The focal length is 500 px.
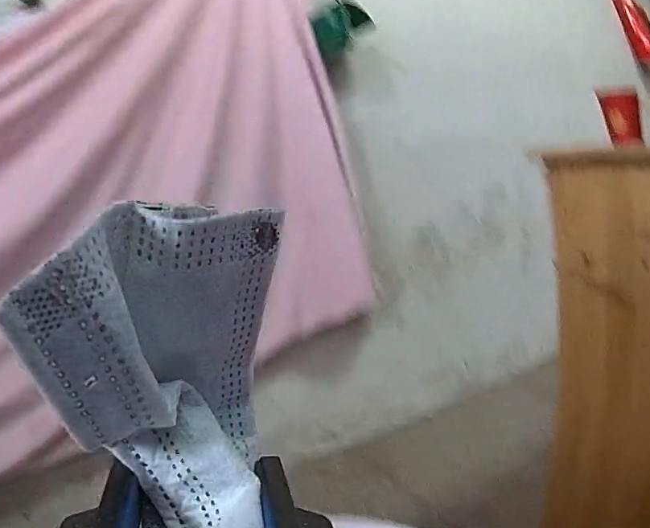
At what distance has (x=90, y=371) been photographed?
83 millimetres

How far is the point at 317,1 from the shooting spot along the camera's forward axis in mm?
1157

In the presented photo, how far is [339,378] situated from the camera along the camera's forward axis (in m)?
1.288

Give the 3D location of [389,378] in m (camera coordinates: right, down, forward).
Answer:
(0.188, 0.310, 1.359)

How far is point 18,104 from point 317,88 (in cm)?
67.6

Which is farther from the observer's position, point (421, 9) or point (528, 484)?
point (421, 9)

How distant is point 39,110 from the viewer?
2.978 feet

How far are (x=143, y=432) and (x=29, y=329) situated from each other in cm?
3.4

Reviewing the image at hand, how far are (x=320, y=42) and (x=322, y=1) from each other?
0.472 feet

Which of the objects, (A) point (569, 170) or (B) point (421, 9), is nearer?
(A) point (569, 170)

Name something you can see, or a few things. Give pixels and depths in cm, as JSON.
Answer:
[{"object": "face mask", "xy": [175, 419], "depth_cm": 9.7}]

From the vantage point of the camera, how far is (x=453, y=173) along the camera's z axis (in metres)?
1.422

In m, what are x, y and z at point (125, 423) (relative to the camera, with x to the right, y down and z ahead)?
(-0.040, 0.032, 0.090)

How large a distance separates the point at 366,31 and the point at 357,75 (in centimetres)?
15.1

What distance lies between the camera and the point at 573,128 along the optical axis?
1.688 metres

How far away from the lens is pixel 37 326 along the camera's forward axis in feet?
0.250

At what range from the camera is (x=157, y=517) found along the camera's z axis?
0.298ft

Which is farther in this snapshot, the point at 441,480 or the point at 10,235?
the point at 441,480
